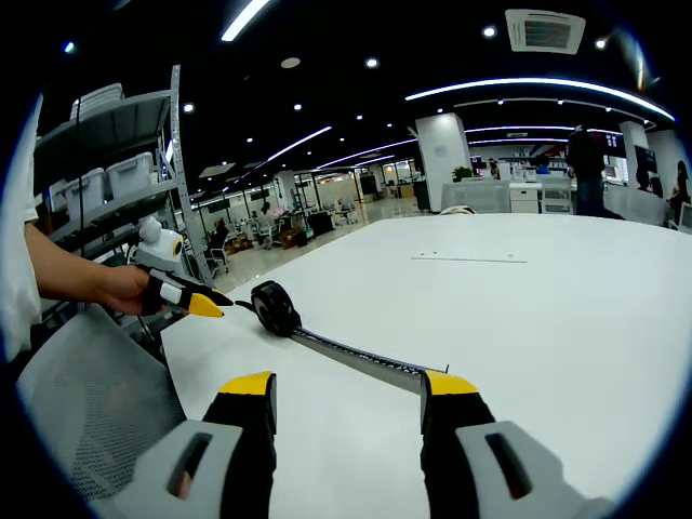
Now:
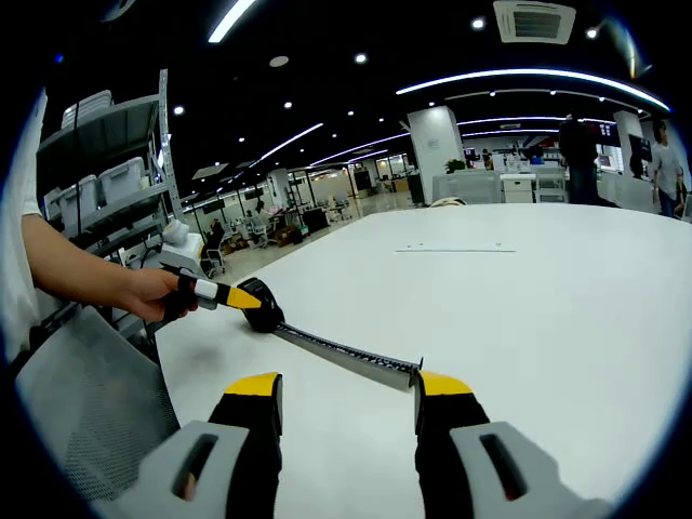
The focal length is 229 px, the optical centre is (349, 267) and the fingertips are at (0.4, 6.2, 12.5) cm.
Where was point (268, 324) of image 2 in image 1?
[284, 329]
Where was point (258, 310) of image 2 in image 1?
[275, 314]
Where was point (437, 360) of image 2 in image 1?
[456, 366]
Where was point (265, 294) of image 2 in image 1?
[283, 298]
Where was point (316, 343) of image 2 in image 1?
[336, 349]
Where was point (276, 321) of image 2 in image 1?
[292, 326]
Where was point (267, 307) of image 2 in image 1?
[284, 311]
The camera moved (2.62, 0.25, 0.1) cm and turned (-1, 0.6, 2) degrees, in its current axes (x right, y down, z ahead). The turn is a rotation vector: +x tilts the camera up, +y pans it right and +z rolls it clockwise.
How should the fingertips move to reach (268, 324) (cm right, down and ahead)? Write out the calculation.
Match in image 1: (284, 329)
Lens distortion: too large to triangulate
Estimated depth ≈ 34.8 cm
Right of the camera ≈ -13.1 cm
Down from the camera ≈ 9.3 cm
From the fingertips = (right, down, depth) − fingertips = (-13.1, 9.3, 34.8) − (0.4, 6.2, 12.5) = (-13.5, 3.1, 22.3) cm
Between the fingers? no
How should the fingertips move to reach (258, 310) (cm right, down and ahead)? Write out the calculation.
Match in image 1: (275, 314)
Lens distortion: too large to triangulate
Estimated depth ≈ 34.6 cm
Right of the camera ≈ -14.7 cm
Down from the camera ≈ 7.0 cm
From the fingertips = (right, down, depth) − fingertips = (-14.7, 7.0, 34.6) − (0.4, 6.2, 12.5) = (-15.1, 0.8, 22.1) cm
Between the fingers? no
